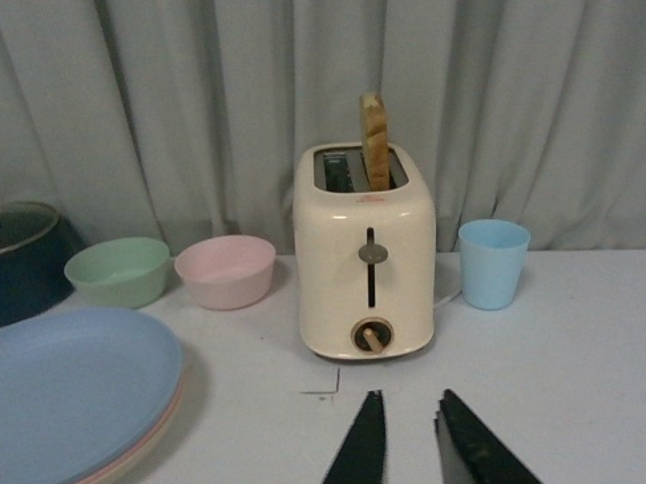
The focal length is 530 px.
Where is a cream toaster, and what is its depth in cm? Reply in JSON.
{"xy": [363, 242], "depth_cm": 44.4}
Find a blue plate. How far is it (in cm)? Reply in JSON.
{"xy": [44, 402], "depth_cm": 47.6}
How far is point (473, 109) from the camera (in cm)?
60.7
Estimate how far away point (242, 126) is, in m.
0.602
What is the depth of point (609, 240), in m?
0.708
